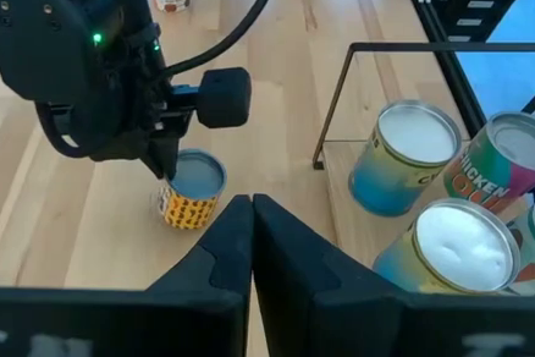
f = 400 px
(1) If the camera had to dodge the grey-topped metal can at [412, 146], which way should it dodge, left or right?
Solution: Left.
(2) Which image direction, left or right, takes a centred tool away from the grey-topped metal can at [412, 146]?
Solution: Left.
